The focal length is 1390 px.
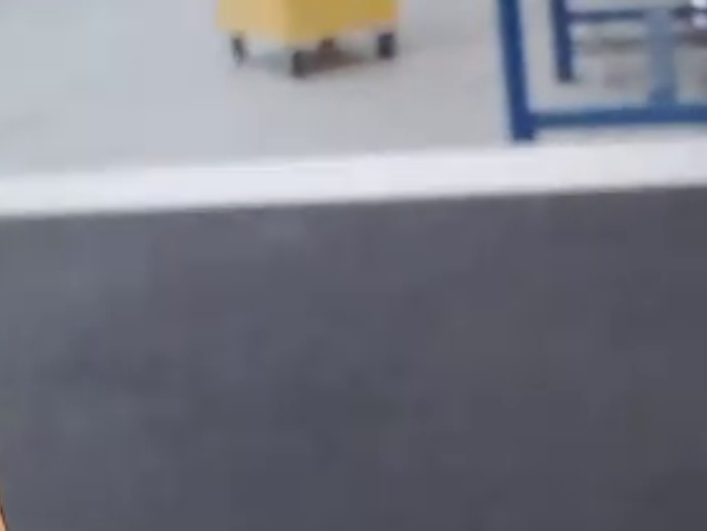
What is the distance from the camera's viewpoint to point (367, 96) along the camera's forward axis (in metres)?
4.703

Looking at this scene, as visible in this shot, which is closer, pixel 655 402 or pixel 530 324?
pixel 655 402

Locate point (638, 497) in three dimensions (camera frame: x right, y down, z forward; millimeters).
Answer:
(120, 100, 576)

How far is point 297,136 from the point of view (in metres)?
4.345

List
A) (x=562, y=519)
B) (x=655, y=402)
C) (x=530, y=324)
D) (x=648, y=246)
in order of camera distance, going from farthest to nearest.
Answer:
(x=648, y=246)
(x=530, y=324)
(x=655, y=402)
(x=562, y=519)

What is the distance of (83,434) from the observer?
2.312 ft

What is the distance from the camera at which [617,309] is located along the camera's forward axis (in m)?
0.776

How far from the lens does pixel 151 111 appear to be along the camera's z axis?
485.5 cm

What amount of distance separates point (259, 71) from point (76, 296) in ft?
14.437

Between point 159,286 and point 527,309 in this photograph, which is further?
point 159,286

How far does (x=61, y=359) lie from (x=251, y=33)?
4.736 meters

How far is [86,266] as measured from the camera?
0.969 metres

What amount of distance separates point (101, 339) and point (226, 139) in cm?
360.8

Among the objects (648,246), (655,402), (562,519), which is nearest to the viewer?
(562,519)

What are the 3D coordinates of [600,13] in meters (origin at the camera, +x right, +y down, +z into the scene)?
(0.849, -0.874, 4.689)

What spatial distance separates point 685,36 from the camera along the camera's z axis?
488.2 centimetres

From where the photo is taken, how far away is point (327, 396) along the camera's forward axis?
71.6cm

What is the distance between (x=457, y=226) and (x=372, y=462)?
13.44 inches

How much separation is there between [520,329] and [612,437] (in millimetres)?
148

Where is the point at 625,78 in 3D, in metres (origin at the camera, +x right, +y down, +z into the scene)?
(0.880, -0.607, 4.414)

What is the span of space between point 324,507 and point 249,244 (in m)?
0.394

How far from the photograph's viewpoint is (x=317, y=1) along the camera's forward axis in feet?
17.282
